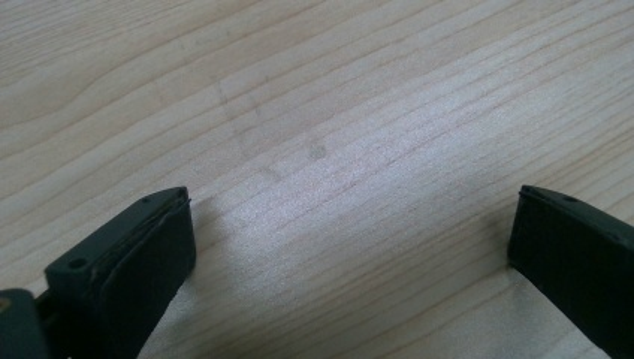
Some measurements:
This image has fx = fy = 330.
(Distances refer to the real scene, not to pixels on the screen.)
Operator: Measure the straight-line distance from pixel (543,275) to pixel (486,93).
Robot: It comes to 6.3 centimetres.
Operator: Report the depth value at pixel (497,226).
Robot: Maybe 10.1 centimetres.
Operator: Taking 20 centimetres as the threshold, is pixel (453,150) beyond it from the camera? (Y/N)
Robot: N
Operator: quick check: pixel (231,241) or pixel (141,216) closer to cam?
Robot: pixel (141,216)
Operator: Depth estimate for pixel (543,275), please.
Robot: 7.5 centimetres or so.
Operator: what's the real distance pixel (141,216) to pixel (180,103)
Robot: Around 5.4 centimetres.
